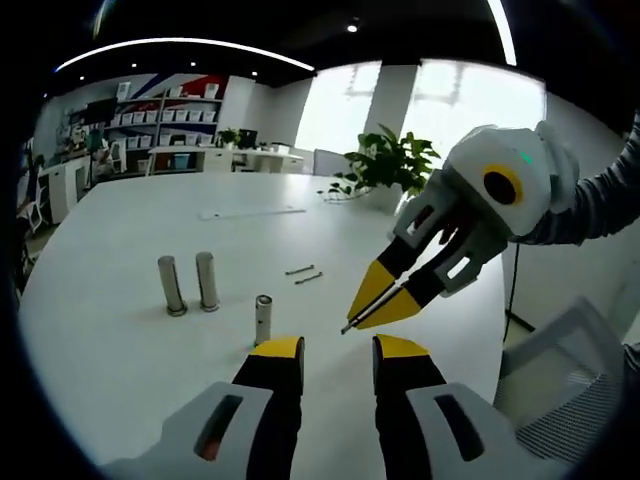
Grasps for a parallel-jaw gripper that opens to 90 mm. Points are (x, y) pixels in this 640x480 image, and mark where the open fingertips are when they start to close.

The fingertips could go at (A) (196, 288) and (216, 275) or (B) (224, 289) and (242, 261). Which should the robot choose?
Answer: A

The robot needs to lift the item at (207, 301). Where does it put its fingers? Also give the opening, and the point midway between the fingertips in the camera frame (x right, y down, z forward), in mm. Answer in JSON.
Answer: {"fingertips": [[188, 283], [224, 280]], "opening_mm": 41, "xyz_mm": [-133, 38, 192]}

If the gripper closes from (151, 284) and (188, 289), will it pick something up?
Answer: Yes

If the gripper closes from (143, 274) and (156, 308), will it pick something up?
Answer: No

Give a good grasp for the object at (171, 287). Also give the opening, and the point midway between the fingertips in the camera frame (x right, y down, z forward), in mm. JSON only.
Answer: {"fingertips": [[153, 284], [188, 286]], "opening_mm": 43, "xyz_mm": [-166, 41, 167]}

